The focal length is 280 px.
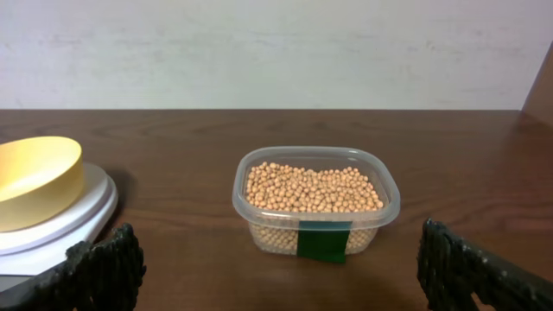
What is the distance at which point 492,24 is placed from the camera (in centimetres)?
52.4

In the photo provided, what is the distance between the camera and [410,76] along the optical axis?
0.58m

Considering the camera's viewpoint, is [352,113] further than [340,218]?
Yes

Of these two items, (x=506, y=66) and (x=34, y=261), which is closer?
(x=34, y=261)

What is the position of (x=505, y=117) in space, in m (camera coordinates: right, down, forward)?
(0.484, -0.075, 0.579)

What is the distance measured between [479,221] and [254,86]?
0.45 metres

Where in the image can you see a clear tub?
(311, 153)

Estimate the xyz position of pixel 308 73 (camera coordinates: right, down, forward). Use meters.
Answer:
(0.072, -0.165, 0.578)

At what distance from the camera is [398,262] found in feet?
0.93

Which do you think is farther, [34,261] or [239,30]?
[239,30]

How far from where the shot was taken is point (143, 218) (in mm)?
337

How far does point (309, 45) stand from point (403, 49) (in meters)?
0.19

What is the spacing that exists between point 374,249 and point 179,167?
0.29 meters

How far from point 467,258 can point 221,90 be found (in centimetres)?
57.2

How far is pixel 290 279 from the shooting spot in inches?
10.53

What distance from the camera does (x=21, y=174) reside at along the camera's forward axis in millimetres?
317

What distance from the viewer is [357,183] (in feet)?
1.00

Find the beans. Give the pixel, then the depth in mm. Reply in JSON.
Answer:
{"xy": [313, 189], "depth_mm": 293}

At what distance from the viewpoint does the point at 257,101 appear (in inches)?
24.04
